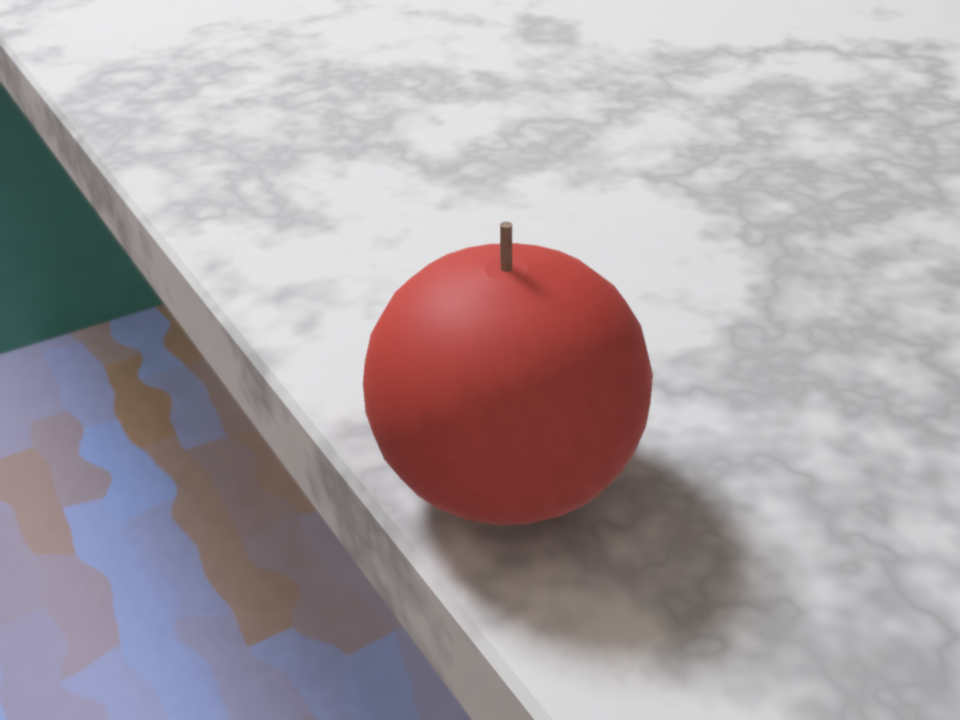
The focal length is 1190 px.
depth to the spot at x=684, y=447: 283 millimetres
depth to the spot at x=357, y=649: 1199 millimetres
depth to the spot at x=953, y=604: 241 millimetres
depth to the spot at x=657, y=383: 304 millimetres
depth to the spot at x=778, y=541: 257 millimetres
